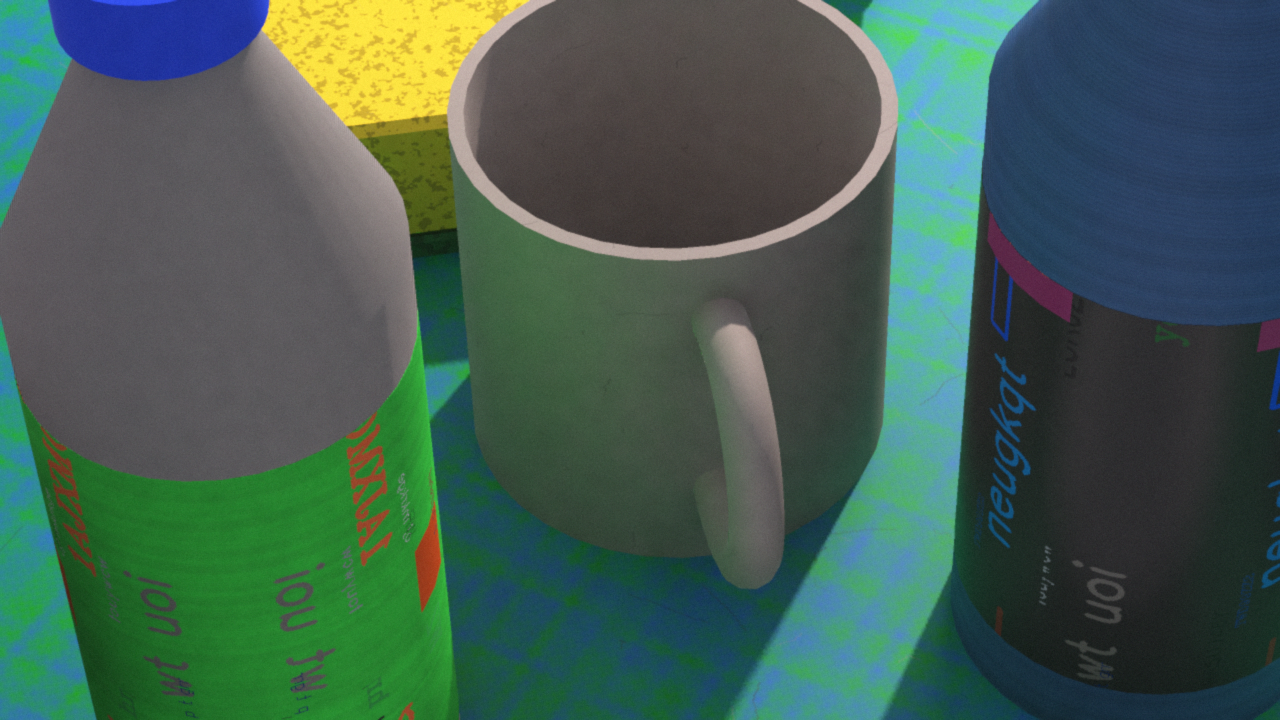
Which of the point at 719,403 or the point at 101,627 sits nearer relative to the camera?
the point at 101,627

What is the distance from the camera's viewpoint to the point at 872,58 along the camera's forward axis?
1.864 feet

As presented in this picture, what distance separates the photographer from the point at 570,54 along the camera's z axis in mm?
594

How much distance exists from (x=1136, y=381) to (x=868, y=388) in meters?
0.103

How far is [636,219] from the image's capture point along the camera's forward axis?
63.1 centimetres

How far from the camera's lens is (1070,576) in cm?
52.7

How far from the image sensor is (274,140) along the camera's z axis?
0.432 metres

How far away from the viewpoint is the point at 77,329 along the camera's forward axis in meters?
0.438

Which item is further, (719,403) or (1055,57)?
(719,403)

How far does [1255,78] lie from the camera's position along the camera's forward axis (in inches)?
18.04

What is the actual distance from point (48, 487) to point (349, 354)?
5.9cm

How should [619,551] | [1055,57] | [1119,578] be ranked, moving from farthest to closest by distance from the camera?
[619,551], [1119,578], [1055,57]

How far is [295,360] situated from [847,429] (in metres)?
0.170

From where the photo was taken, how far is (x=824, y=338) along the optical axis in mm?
559

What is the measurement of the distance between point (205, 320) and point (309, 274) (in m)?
0.016

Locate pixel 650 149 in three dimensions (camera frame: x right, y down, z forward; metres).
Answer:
(0.002, -0.042, 0.618)

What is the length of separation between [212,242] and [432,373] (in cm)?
19.4

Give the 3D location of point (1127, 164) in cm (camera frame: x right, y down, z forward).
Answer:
(7.4, -3.0, 46.5)

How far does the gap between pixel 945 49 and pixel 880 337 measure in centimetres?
12.9

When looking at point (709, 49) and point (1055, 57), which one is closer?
point (1055, 57)

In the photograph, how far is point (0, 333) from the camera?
634mm

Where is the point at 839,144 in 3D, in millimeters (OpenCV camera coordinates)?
(39, -42, 594)

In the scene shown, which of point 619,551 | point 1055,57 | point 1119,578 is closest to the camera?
point 1055,57
